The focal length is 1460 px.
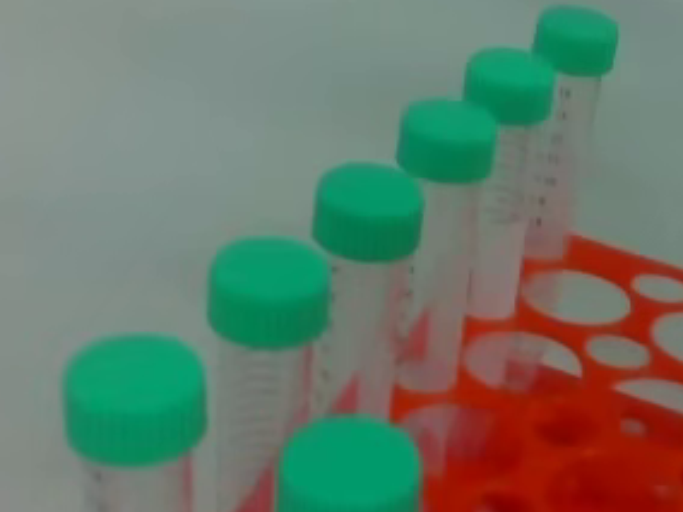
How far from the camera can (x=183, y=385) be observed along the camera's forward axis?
0.222 metres

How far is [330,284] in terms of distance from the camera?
0.254 meters

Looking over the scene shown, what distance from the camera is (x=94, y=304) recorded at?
1.500ft

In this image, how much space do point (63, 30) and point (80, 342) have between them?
0.766 ft

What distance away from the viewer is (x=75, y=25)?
25.24 inches

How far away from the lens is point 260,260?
0.831ft

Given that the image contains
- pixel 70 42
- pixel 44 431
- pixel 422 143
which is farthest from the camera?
pixel 70 42

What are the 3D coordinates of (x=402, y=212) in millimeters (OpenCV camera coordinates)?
(11, -8, 273)

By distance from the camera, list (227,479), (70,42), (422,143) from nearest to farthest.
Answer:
(227,479)
(422,143)
(70,42)

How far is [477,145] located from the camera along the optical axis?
1.001ft

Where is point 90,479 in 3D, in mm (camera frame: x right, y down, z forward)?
(-38, 34, 227)

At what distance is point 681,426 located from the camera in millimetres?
342

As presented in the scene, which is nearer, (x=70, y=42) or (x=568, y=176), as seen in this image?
(x=568, y=176)

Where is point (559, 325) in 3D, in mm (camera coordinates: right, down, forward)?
(54, 18, 364)

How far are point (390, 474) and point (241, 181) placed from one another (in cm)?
33.3

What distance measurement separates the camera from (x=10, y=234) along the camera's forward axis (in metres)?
0.489

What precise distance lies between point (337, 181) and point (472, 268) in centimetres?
6.5

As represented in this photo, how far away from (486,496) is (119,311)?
0.172m

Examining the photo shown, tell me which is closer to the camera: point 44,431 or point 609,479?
point 609,479

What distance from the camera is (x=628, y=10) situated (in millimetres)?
718

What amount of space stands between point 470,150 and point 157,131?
275mm

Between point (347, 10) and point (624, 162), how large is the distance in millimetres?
175

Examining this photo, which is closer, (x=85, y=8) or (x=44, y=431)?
(x=44, y=431)
